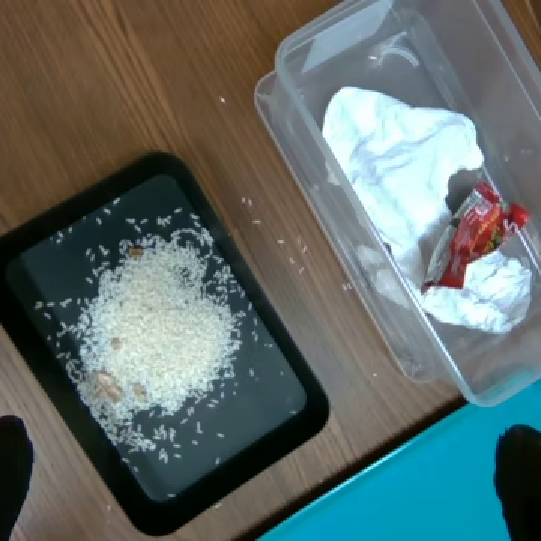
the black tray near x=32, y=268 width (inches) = 7.9
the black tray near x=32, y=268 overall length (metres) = 0.288
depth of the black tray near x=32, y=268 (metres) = 0.408
